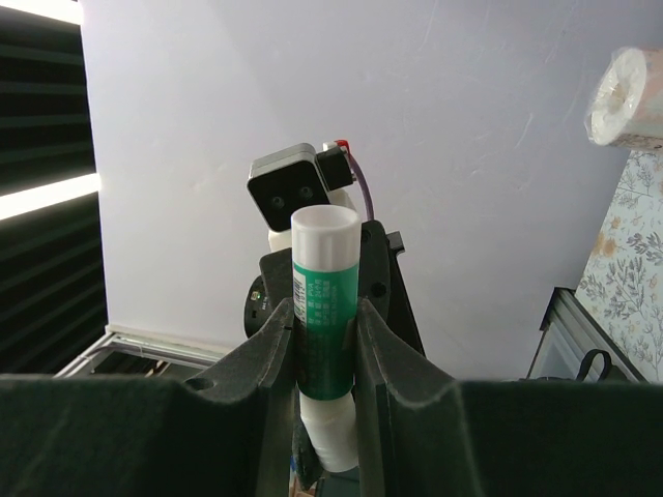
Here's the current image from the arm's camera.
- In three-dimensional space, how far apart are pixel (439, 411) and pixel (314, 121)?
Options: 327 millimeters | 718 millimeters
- 718 millimeters
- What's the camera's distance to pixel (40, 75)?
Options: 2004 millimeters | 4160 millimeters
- 2004 millimeters
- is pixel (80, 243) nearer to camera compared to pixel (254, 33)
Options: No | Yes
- No
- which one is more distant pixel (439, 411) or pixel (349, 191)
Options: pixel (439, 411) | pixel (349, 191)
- pixel (349, 191)
